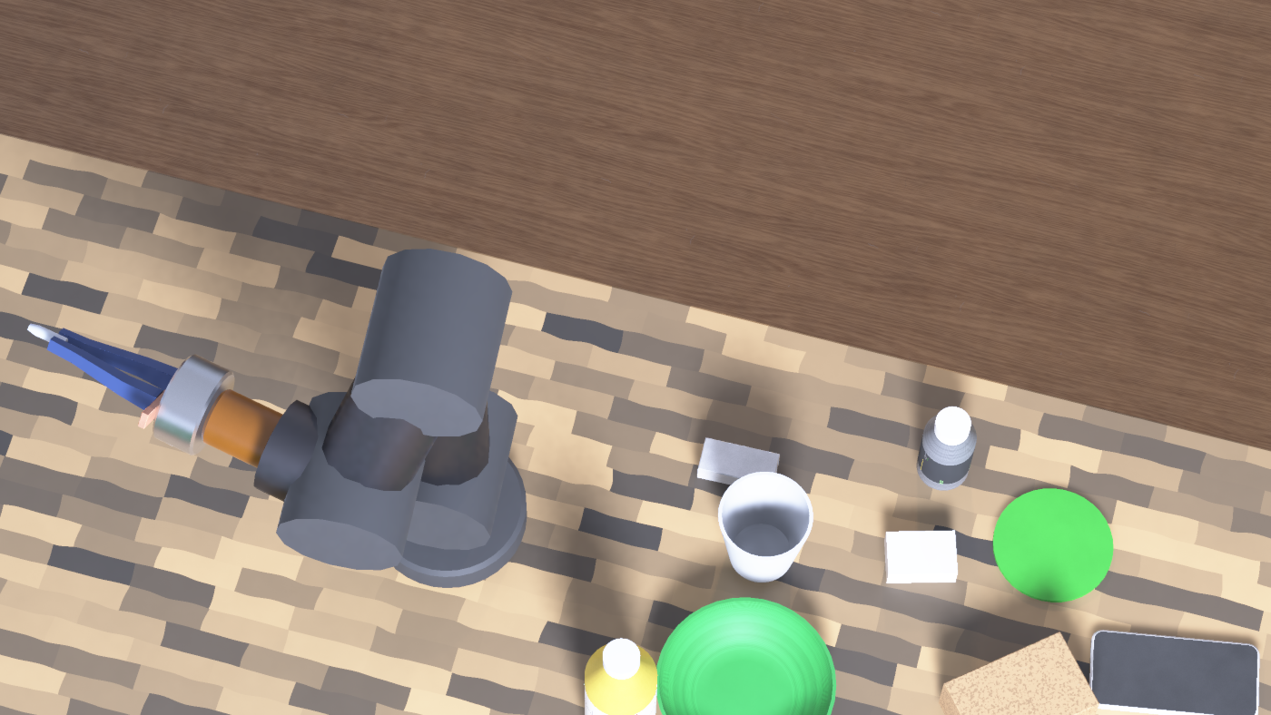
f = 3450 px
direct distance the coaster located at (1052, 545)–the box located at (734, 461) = 0.28 m
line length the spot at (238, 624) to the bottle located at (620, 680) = 0.37 m
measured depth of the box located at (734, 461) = 2.97 m
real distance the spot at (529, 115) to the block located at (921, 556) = 1.09 m
